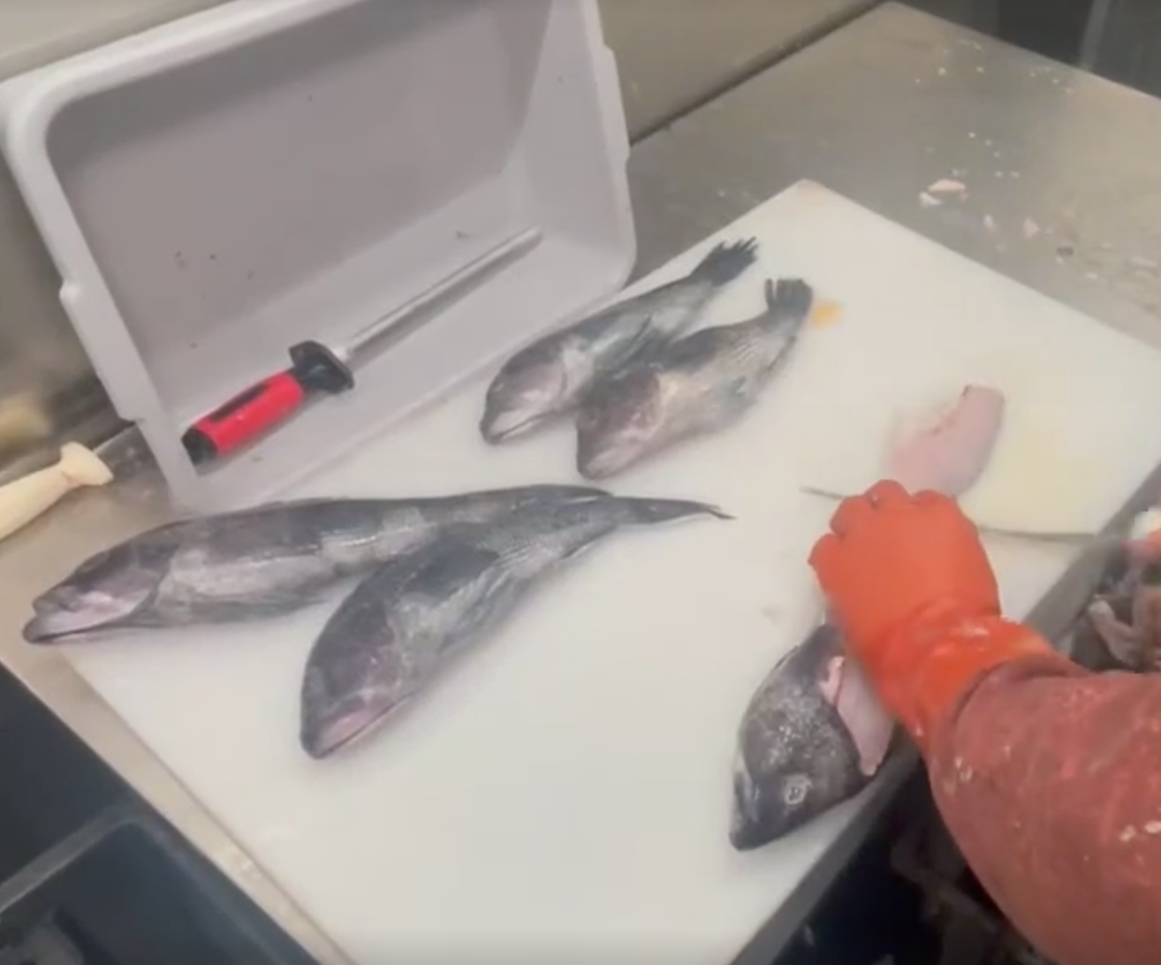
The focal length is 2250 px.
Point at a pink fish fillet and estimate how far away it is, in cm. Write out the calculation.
Pixel: (949, 444)
Opposite edges: (900, 483), (1003, 399)
Apparent span = sqrt((1003 - 900)^2 + (483 - 399)^2) = 133 px
Physical span: about 9.9 cm
Distance = focal length * physical span / apparent span = 2250 * 9.9 / 133 = 167.5 cm
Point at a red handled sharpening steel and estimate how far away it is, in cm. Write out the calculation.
Pixel: (328, 363)
Opposite edges: (188, 451), (536, 231)
Apparent span = sqrt((536 - 188)^2 + (451 - 231)^2) = 412 px
Physical span: about 32.5 cm
Distance = focal length * physical span / apparent span = 2250 * 32.5 / 412 = 177.5 cm
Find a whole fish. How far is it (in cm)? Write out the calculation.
Pixel: (261, 560)
Opposite edges: (25, 629), (600, 490)
Apparent span = sqrt((600 - 25)^2 + (629 - 490)^2) = 592 px
Physical span: about 41.4 cm
Distance = focal length * physical span / apparent span = 2250 * 41.4 / 592 = 157.3 cm
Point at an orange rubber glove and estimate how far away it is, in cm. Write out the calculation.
Pixel: (915, 602)
Opposite edges: (866, 492), (961, 695)
Apparent span = sqrt((961 - 866)^2 + (695 - 492)^2) = 224 px
Physical span: about 14.9 cm
Distance = focal length * physical span / apparent span = 2250 * 14.9 / 224 = 149.7 cm
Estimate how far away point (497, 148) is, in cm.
194.5
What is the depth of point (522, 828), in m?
1.470
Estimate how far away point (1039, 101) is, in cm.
215.7
